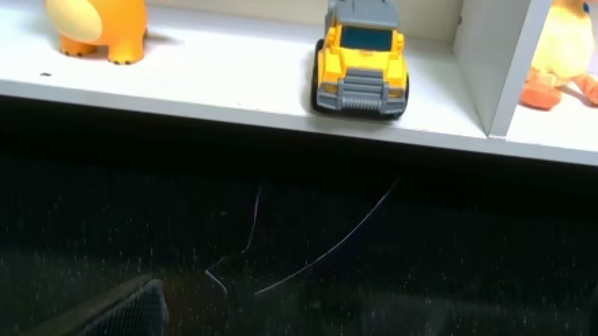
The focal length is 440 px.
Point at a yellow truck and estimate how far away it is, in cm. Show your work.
Position in the image: (362, 53)
Edge pixels: (319, 45), (404, 55)
Span in the image = √((404 - 319)² + (55 - 45)²) = 86 px
Physical span ≈ 5.4 cm
Distance from the camera = focal length · physical span / span in the image = 440 · 5.4 / 86 = 27.6 cm
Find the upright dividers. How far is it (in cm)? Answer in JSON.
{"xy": [508, 25], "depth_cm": 28.2}
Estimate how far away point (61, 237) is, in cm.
30.3
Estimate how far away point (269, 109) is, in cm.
29.5
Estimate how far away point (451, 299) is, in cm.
29.6
